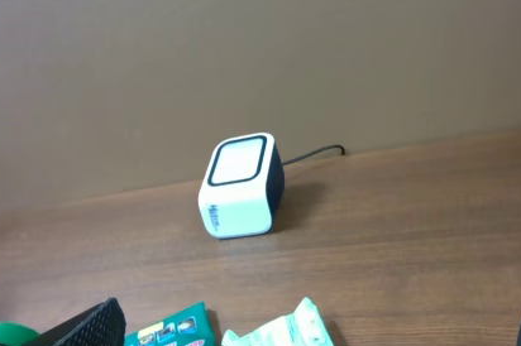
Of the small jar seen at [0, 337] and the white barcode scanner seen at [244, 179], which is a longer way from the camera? the white barcode scanner
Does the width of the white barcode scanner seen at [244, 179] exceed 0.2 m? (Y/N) N
